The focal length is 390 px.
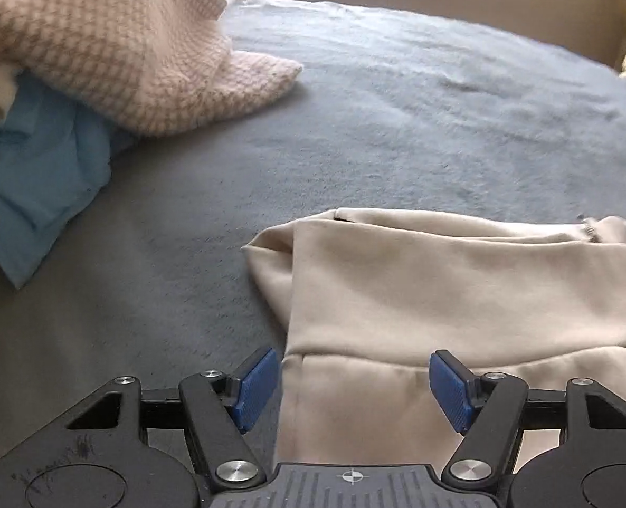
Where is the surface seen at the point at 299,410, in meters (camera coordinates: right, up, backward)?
(-0.007, -0.072, -0.174)

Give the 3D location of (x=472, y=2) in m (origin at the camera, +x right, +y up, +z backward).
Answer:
(0.603, 1.012, -1.248)

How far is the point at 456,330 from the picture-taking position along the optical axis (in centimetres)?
20.0

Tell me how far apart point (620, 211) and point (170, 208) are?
1.525 ft

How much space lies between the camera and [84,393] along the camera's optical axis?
19.7cm

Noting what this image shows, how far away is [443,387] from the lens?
0.122 m

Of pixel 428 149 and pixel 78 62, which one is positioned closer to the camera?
pixel 78 62

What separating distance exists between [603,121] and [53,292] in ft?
2.509

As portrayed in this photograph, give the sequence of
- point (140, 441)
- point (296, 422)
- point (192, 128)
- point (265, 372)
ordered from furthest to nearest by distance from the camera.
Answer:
point (192, 128) > point (296, 422) > point (265, 372) > point (140, 441)

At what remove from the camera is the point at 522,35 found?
4.271 feet

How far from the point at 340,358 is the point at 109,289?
0.168 m

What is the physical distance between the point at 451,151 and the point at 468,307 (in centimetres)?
22.0

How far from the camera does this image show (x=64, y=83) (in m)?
0.239

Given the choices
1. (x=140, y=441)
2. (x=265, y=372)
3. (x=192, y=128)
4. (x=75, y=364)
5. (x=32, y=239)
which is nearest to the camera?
(x=140, y=441)

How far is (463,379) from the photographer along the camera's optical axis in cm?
10.7

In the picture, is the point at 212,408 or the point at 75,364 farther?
the point at 75,364

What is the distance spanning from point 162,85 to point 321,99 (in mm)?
176

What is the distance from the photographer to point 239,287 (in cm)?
25.3

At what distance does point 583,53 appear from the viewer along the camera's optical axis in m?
1.292

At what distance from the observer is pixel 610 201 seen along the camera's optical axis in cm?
36.0

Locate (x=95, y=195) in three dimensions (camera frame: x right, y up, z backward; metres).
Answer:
(-0.190, 0.051, -0.304)

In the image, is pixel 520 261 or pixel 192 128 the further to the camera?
pixel 192 128

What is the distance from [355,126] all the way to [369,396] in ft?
0.949
